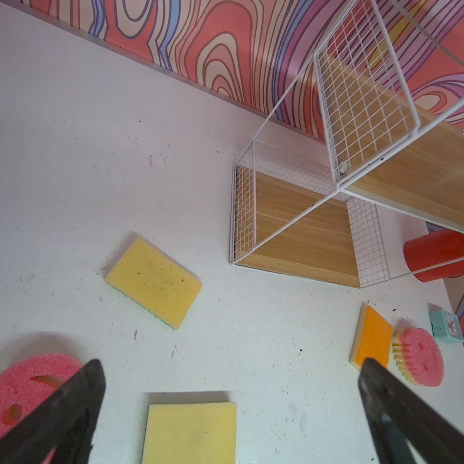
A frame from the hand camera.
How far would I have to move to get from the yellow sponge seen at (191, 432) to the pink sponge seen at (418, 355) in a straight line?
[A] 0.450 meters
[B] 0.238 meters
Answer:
[A] 0.450 meters
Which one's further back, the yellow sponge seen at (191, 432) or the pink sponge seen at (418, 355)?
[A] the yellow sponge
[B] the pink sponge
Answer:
[B] the pink sponge
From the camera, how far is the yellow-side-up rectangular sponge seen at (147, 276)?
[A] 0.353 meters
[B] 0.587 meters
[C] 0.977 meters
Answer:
[A] 0.353 meters
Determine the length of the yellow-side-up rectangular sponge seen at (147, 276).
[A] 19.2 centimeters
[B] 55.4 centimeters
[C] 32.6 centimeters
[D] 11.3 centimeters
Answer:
[D] 11.3 centimeters
